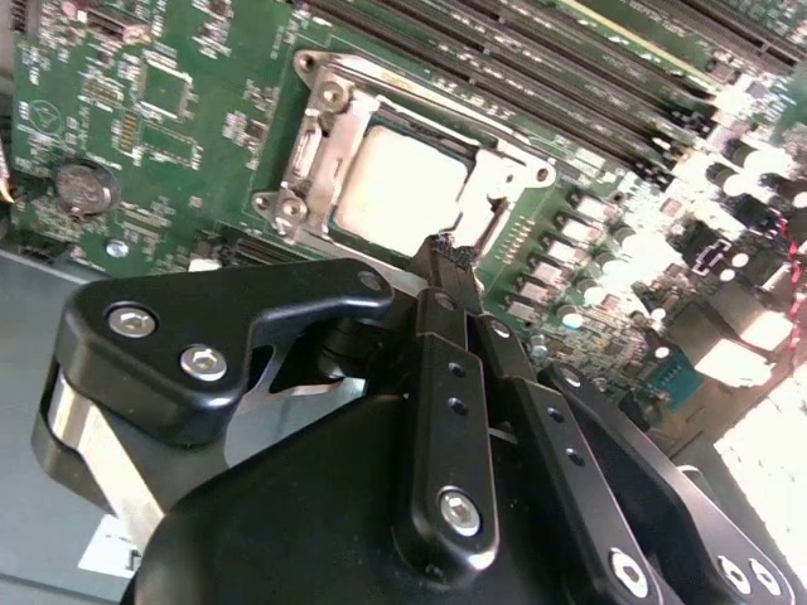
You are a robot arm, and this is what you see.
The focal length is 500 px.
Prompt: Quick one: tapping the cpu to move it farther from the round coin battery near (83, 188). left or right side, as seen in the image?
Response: left

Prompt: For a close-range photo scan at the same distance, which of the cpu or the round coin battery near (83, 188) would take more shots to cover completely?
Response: the cpu

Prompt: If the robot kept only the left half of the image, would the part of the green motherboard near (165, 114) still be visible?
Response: yes

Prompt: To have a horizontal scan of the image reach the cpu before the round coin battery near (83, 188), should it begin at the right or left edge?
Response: right

